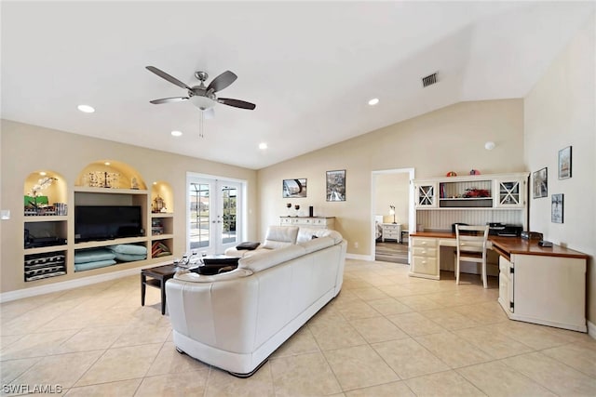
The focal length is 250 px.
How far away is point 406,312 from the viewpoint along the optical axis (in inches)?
121

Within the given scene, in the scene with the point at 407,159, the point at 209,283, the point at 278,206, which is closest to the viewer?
the point at 209,283

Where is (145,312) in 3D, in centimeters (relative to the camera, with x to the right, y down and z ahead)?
(-184, 139, 306)

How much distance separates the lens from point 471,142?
4.81 m

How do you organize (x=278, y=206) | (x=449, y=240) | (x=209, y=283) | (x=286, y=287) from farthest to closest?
(x=278, y=206)
(x=449, y=240)
(x=286, y=287)
(x=209, y=283)

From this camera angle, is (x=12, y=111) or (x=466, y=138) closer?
(x=12, y=111)

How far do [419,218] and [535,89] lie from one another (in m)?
2.75

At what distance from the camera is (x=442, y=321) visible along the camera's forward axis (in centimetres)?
286

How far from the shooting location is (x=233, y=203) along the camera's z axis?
7.13m

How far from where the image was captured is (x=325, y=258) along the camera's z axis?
2984 mm

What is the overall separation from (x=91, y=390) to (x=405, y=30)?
4.15 meters

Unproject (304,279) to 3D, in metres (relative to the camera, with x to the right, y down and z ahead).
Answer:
(0.06, 0.81, 2.54)

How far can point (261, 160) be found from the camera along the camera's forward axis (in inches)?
265

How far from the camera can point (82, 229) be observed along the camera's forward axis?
4.16 m

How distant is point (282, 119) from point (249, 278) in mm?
3231

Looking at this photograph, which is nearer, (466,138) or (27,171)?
(27,171)

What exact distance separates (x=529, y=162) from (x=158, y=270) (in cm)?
590

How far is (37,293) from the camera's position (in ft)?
11.8

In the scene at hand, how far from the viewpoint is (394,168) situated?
18.3 ft

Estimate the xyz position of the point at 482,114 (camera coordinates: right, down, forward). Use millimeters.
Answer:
(3446, -1563, 4711)

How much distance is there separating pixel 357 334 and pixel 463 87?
429cm

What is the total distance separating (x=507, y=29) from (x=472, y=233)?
132 inches
